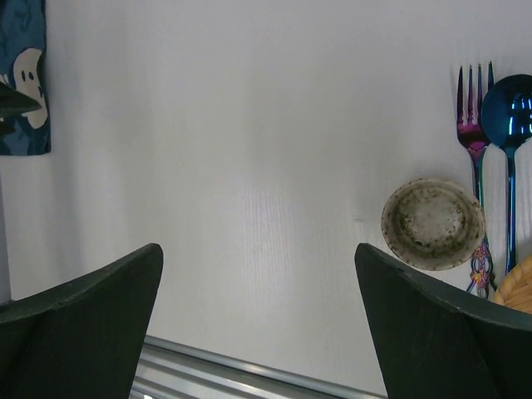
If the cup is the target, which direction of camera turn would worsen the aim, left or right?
left
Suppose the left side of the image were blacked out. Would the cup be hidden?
no
